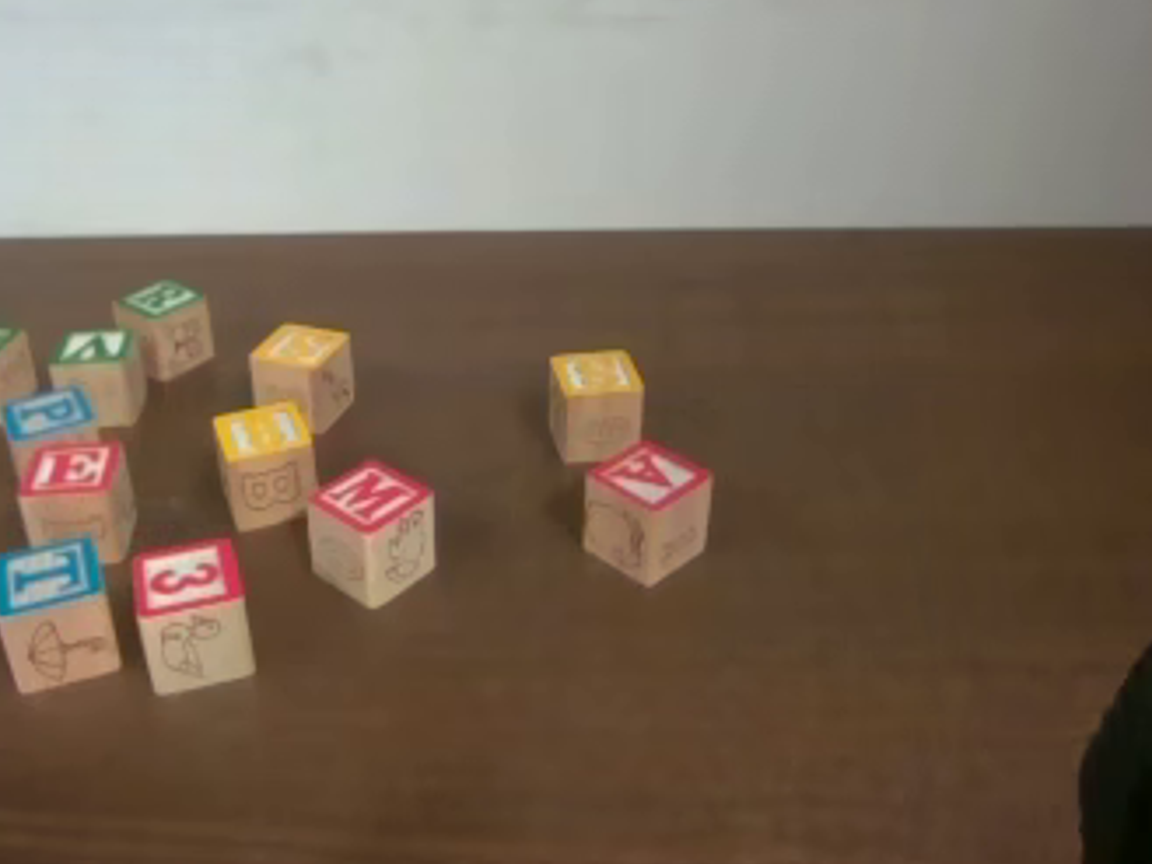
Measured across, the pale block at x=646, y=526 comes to 3.8 centimetres.
